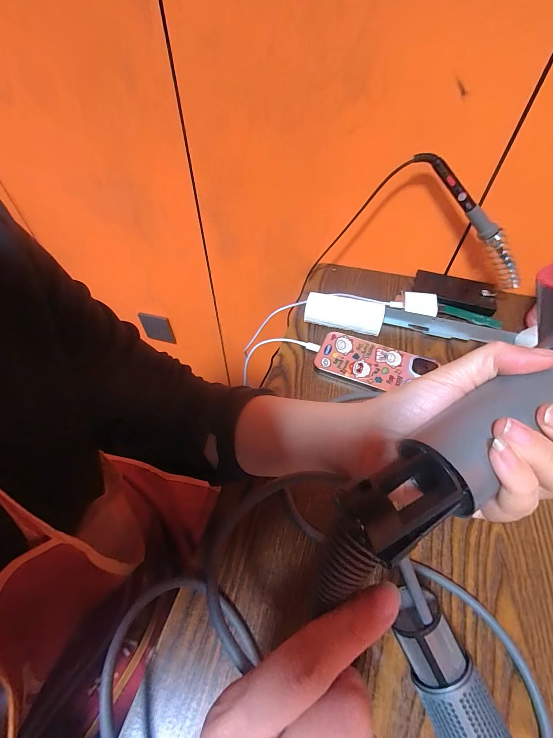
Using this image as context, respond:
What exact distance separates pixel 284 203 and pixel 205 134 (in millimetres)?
168

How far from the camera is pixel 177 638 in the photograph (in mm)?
215

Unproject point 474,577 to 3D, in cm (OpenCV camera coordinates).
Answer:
(15.6, 16.5, 23.6)

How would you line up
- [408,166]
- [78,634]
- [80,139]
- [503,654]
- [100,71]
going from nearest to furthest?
[503,654] < [78,634] < [408,166] < [100,71] < [80,139]

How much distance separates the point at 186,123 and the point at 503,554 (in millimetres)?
683

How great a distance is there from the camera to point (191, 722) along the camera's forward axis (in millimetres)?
187

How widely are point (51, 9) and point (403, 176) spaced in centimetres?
49.7

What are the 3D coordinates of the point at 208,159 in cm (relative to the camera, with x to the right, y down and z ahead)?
(-11.8, -36.5, 52.0)

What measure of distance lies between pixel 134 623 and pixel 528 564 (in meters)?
0.364

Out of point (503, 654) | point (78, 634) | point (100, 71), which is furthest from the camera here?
point (100, 71)

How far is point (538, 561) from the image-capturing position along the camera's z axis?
0.243 metres

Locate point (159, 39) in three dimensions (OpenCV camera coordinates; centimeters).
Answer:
(-15.3, -42.9, 38.9)

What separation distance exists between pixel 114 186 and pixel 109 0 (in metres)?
0.259

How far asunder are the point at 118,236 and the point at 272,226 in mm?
345

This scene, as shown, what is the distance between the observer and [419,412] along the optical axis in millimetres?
153

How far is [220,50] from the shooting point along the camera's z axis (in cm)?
38.0

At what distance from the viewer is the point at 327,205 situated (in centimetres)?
47.5

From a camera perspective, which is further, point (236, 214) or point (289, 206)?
point (236, 214)

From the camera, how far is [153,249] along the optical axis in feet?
2.156

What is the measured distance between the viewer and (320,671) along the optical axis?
101 millimetres

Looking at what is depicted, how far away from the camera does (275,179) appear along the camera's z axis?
1.611ft

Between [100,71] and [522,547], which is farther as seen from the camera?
[100,71]

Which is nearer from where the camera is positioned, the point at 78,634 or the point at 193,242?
the point at 78,634
